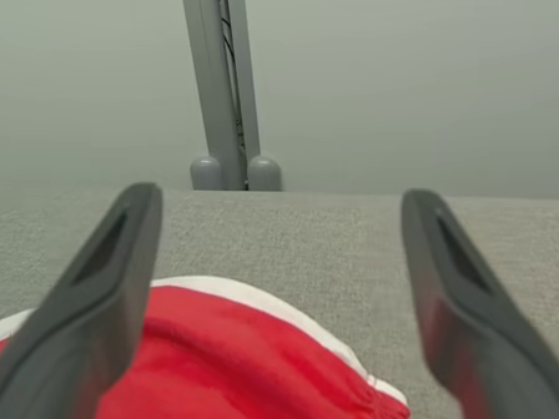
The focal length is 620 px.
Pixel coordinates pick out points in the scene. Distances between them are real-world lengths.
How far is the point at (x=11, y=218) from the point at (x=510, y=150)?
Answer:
It comes to 489mm.
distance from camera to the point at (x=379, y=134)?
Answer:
Roughly 665mm from the viewpoint.
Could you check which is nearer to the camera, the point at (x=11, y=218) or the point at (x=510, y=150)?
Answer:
the point at (x=11, y=218)
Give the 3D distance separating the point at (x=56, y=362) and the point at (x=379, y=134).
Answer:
It's about 615mm.
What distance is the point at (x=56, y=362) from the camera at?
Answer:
Looks like 74mm.
